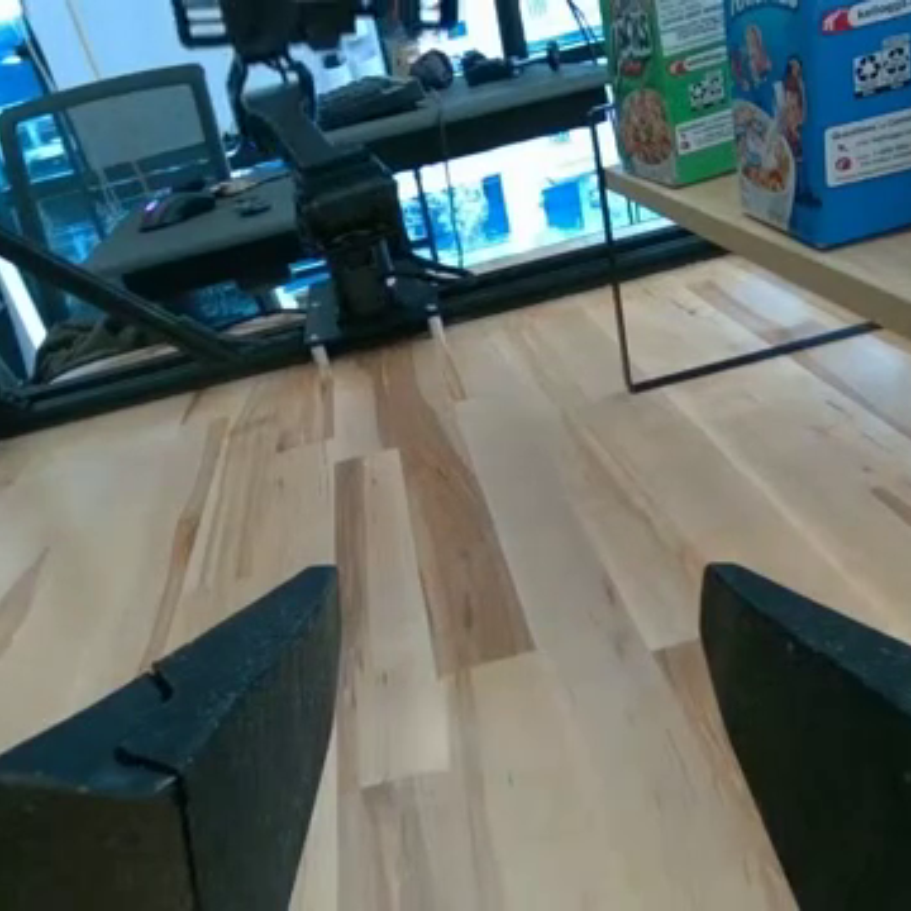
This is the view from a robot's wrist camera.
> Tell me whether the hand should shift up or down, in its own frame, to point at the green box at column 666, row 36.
Up
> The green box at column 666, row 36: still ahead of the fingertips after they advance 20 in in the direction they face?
No
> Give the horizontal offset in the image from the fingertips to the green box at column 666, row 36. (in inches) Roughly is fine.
Right: 3 in
